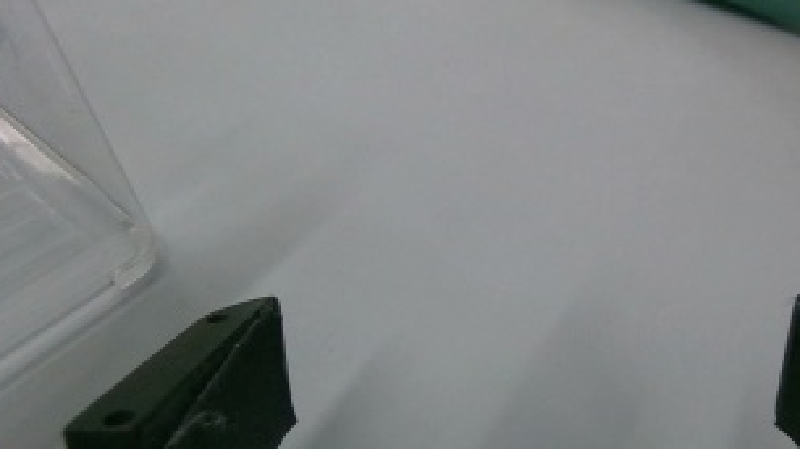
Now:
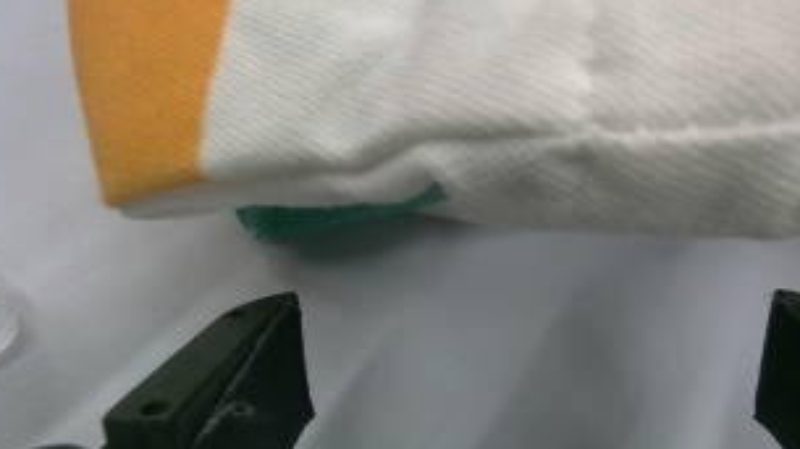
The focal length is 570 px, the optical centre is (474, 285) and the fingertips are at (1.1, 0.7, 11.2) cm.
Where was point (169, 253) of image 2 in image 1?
[273, 200]
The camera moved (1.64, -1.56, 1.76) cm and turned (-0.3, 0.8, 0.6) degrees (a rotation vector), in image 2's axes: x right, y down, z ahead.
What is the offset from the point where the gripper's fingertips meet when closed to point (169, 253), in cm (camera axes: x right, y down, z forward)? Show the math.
In image 1: (273, 200)
Lens distortion: small
Without the rotation = (273, 200) rotated by (0.3, -0.8, -0.6) degrees = (263, 199)
Parallax in x = 263 - 169 = 94 px
Pixels from centre = 263 - 474 = -211 px
Depth = (focal length * move right - pixels from centre * move ahead) / parallax = (570 * 1.64 - (-211) * 1.76) / 94 = (934.8 - (-371.36)) / 94 = 1306.16 / 94 = 13.9 cm
Right of the camera = (x - centre x) * depth / focal length = (169 - 474) * 13.9 / 570 = -7.4 cm
Down from the camera = (y - centre y) * depth / focal length = (253 - 285) * 13.9 / 570 = -0.8 cm
From the fingertips = (right, down, depth) - fingertips = (-7.4, -0.8, 13.9) - (1.1, 0.7, 11.2) = (-8.5, -1.5, 2.7) cm
Between the fingers? no
